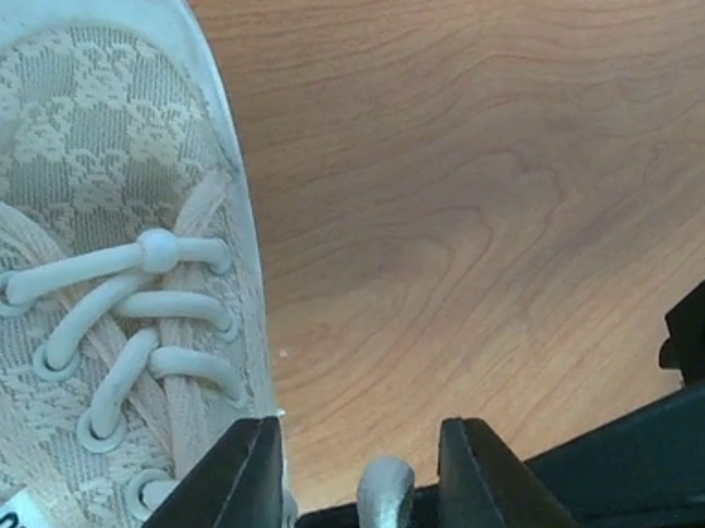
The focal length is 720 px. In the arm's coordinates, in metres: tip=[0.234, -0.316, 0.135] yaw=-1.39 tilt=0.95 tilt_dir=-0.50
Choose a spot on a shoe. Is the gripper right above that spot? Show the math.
Shoe: at (23, 280)
Going straight down, the gripper lands at: (168, 439)
Offset right in the picture ≈ -0.025 m
Offset up in the picture ≈ 0.030 m
Picture right, in the arm's axes = (cos(yaw), sin(yaw)) = (cos(-1.39), sin(-1.39)) = (0.180, -0.984)
Picture up, in the arm's axes = (-sin(yaw), cos(yaw)) = (0.984, 0.180)
Move = offset right × picture right + offset up × picture up = -0.025 × (0.180, -0.984) + 0.030 × (0.984, 0.180) = (0.025, 0.030) m
Goal = tip + move = (0.234, -0.316) + (0.025, 0.030) = (0.259, -0.286) m
Distance to move = √(0.025² + 0.030²) = 0.039 m
Lined up (within 0.02 m)? 0.039 ≥ 0.02, so no
